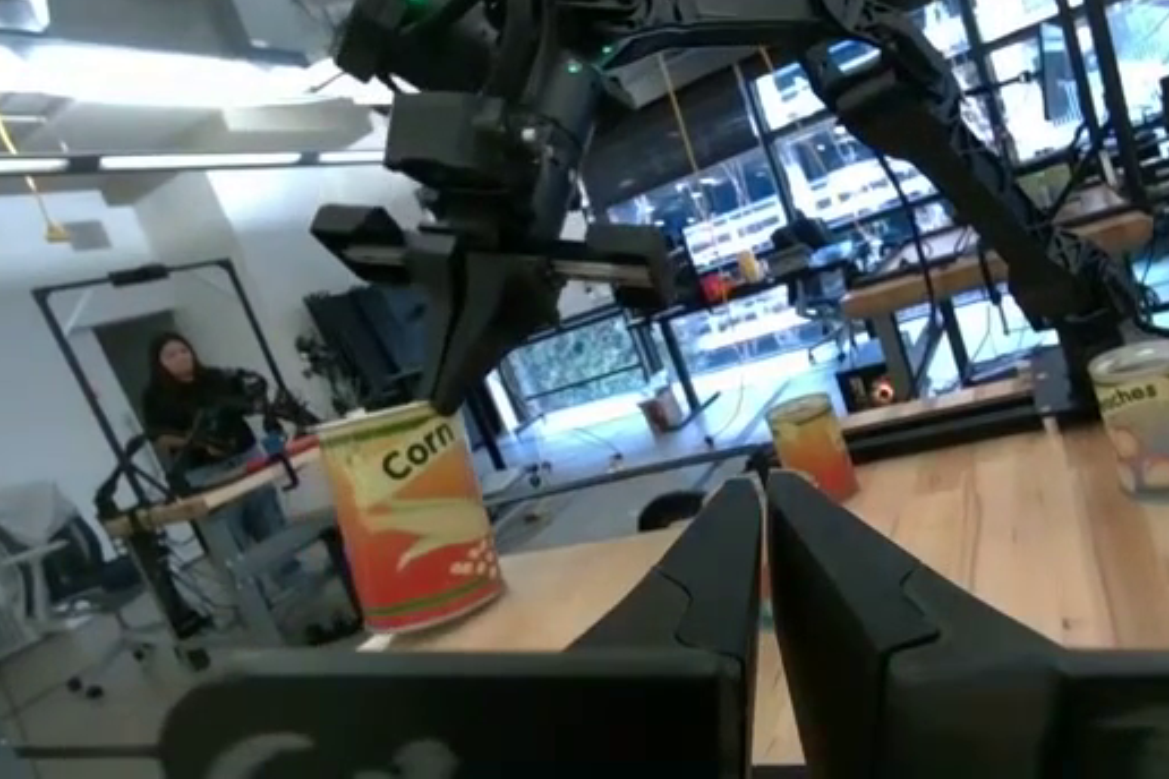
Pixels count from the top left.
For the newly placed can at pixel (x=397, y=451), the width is 0.063 m.
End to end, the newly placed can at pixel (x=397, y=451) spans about 0.100 m.
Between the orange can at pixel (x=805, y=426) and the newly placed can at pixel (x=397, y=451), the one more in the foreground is the newly placed can.
